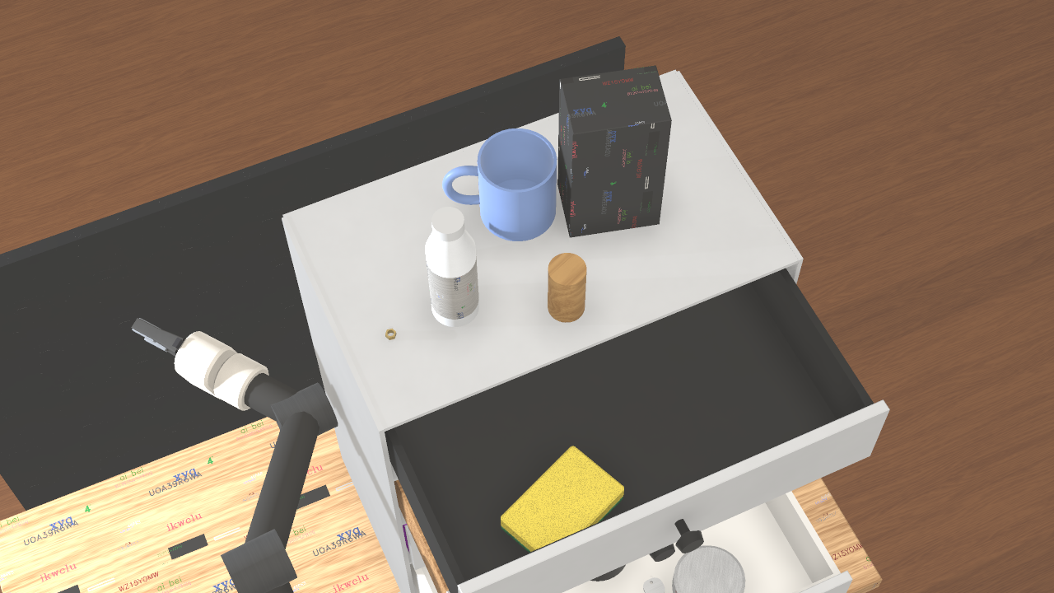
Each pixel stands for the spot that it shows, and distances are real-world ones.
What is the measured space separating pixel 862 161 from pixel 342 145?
1.714 meters

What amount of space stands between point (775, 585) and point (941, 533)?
4.183 feet

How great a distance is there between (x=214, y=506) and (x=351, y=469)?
0.201 metres

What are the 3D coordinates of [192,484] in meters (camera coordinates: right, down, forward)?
(-0.448, 0.252, 2.056)

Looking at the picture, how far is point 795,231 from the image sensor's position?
11.104 ft

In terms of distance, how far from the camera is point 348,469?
6.671 ft

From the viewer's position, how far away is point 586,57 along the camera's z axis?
2185 millimetres

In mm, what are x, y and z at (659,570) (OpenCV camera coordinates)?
(161, 332, 1860)

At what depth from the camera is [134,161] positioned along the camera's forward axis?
3495 mm

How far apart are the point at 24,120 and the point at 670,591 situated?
2304mm

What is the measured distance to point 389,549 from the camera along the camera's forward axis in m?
1.894

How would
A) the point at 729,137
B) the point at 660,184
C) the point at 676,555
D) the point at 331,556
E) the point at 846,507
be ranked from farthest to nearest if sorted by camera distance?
the point at 729,137 → the point at 846,507 → the point at 331,556 → the point at 676,555 → the point at 660,184

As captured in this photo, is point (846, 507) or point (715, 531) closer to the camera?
point (715, 531)

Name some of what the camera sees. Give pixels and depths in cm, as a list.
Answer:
- sponge (562,501): 151.3 cm
- bottle (452,269): 142.9 cm

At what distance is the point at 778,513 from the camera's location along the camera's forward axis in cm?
187.3

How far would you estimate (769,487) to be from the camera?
150.7 centimetres

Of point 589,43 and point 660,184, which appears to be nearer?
point 660,184

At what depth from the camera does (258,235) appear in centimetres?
218.7
